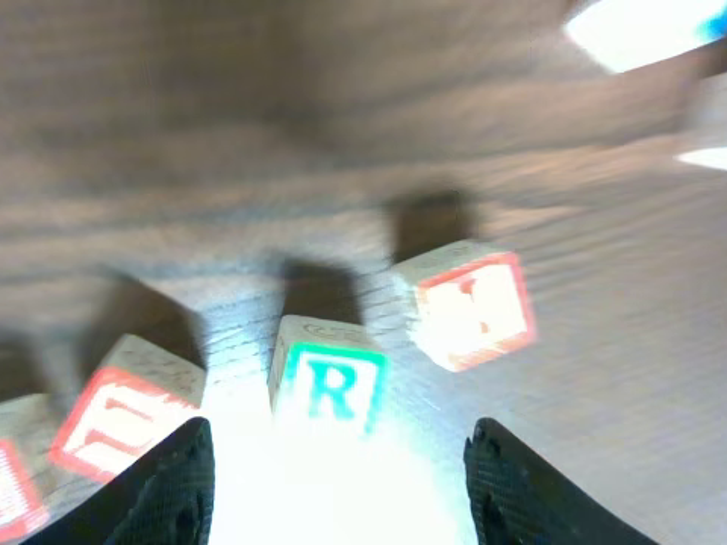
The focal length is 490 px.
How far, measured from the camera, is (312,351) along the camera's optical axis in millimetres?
141

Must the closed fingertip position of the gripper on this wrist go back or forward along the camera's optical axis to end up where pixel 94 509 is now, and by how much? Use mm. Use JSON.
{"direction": "back", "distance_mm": 36}

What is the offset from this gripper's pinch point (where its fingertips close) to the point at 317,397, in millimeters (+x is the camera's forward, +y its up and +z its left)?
(48, -3, 7)

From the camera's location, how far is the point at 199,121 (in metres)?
0.150

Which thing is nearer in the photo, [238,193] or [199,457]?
[199,457]

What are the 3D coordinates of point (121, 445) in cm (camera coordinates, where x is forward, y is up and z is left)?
(13.1, -4.8, 6.7)

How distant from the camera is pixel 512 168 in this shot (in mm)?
178

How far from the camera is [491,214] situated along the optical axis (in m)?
0.179

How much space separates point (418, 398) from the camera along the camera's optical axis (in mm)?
185

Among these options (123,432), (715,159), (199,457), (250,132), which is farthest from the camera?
(715,159)

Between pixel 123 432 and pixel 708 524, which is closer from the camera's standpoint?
pixel 123 432

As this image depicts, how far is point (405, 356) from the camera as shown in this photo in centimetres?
18.1

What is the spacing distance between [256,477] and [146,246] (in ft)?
0.298

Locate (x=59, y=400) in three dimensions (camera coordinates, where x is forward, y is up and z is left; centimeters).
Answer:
(15.4, -4.2, 9.9)

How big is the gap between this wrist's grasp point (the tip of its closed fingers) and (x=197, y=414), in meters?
0.058

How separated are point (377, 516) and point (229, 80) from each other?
166mm

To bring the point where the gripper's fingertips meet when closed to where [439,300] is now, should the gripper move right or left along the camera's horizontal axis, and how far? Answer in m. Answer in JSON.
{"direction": "right", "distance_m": 0.029}

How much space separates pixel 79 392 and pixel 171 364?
0.035 meters

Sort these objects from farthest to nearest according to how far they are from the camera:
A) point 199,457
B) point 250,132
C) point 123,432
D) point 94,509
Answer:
point 250,132 > point 123,432 > point 199,457 > point 94,509

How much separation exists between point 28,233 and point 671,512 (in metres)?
0.279

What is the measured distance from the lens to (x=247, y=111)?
15.3cm

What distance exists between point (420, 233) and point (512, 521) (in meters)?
0.111

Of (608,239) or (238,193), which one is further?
(608,239)

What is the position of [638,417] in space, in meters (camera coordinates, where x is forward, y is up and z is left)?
(0.211, -0.061, -0.115)

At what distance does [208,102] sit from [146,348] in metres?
0.079

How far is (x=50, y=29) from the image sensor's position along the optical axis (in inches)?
5.34

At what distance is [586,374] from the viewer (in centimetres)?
20.1
